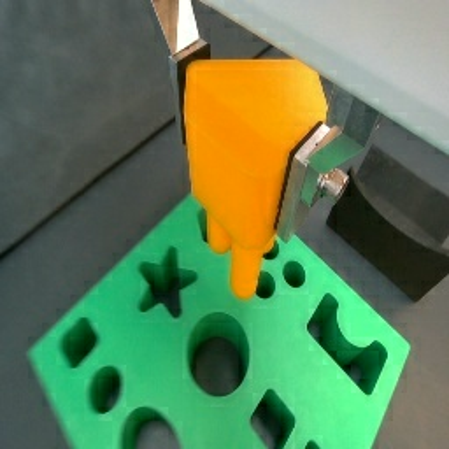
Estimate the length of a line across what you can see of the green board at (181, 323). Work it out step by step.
Real span: about 28.6 cm
Edges: (58, 323), (386, 323)
Apparent span = 386 - 58 = 328 px
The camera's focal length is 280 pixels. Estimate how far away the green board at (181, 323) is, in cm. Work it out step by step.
Distance = focal length * real span / apparent span = 280 * 28.6 / 328 = 24.4 cm
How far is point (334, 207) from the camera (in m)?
0.330
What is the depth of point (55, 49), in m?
0.326
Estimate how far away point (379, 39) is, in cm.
6.0
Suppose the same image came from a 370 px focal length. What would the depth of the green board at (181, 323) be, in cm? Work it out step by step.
Distance = focal length * real span / apparent span = 370 * 28.6 / 328 = 32.3 cm
